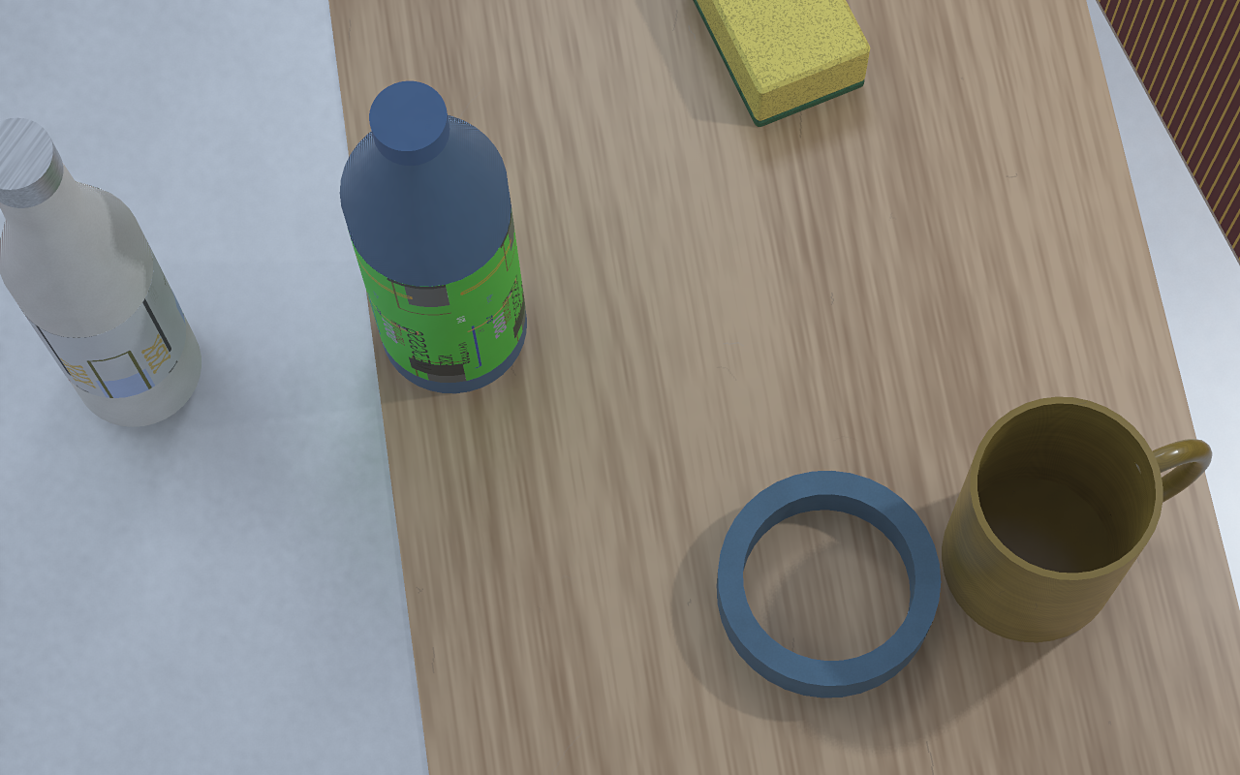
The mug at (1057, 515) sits 1.087m from the camera.
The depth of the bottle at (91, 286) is 0.976m.
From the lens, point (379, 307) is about 1.044m away.
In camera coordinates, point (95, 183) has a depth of 1.158m.
